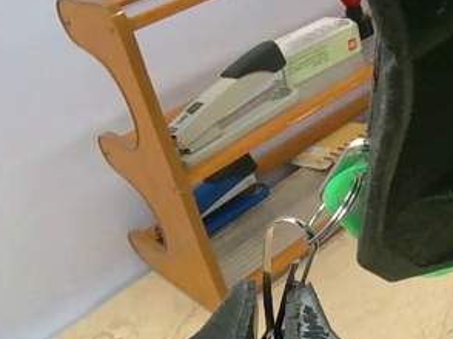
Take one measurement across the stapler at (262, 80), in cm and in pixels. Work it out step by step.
Actual size ≈ 6.4 cm
Edge pixels: (246, 52), (280, 111)
Size in the image = √((280 - 246)² + (111 - 52)²) = 68 px
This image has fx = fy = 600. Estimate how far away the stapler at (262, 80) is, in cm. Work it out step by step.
Depth = focal length × actual size / size in the image = 600 × 6.4 / 68 = 56.5 cm
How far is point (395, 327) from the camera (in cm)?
52.0
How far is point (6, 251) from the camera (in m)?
0.606
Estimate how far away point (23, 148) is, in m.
0.591
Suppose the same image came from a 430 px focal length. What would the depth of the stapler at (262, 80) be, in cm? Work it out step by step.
Depth = focal length × actual size / size in the image = 430 × 6.4 / 68 = 40.5 cm
